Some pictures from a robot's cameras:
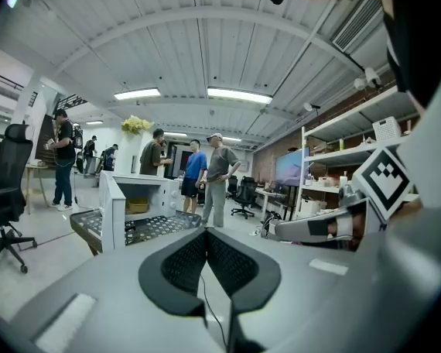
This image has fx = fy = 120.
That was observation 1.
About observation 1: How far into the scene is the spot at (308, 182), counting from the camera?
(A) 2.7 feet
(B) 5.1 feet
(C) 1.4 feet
(B) 5.1 feet
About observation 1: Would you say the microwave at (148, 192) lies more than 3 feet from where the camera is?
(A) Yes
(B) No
(B) No
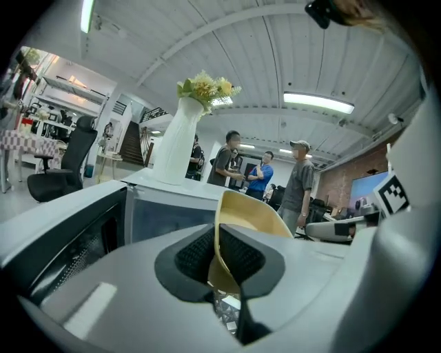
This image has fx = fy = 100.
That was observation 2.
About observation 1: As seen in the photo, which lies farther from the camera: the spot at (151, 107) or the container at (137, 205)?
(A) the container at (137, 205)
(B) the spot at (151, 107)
(B) the spot at (151, 107)
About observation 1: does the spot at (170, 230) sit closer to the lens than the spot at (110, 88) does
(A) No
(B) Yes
(B) Yes
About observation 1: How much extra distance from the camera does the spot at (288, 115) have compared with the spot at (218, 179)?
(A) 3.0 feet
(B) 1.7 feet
(A) 3.0 feet
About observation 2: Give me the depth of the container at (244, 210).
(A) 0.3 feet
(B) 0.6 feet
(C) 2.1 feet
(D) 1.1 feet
(B) 0.6 feet
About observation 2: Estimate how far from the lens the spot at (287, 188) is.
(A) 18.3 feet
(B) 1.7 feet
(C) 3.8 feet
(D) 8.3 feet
(C) 3.8 feet
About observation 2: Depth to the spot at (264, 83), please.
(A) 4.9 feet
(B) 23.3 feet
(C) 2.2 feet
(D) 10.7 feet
(A) 4.9 feet
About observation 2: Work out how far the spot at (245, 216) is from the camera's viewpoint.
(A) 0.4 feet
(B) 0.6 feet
(B) 0.6 feet
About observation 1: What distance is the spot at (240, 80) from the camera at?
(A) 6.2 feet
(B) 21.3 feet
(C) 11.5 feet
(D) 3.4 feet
(A) 6.2 feet
